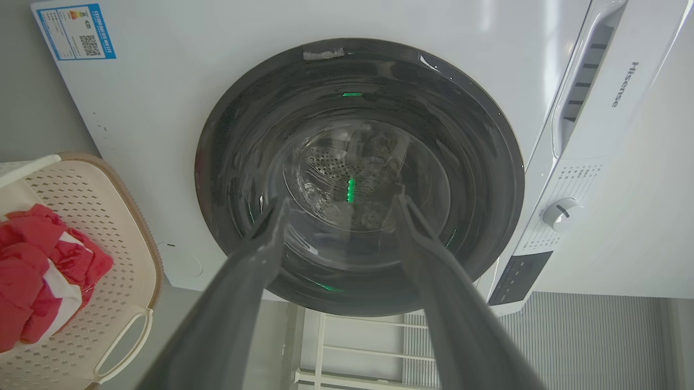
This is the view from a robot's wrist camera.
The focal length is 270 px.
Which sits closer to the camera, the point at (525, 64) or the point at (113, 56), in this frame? Of the point at (525, 64) and the point at (113, 56), nearest the camera position is the point at (525, 64).
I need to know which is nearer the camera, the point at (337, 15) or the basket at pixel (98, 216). Looking at the point at (337, 15) and the basket at pixel (98, 216), the camera sits closer to the point at (337, 15).
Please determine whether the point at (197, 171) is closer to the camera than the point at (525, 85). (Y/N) N
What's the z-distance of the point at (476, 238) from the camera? The distance between the lens and the point at (476, 238) is 426 millimeters.
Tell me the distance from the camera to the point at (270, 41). Measured from the camera, the point at (270, 41) is 330 millimeters away.
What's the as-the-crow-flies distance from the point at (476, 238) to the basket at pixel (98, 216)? A string stretched from the point at (476, 238) to the basket at pixel (98, 216) would measure 609 millimeters.
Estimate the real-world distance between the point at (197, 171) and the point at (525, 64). Taking depth into account, the point at (197, 171) and the point at (525, 64) are 476 millimeters apart.
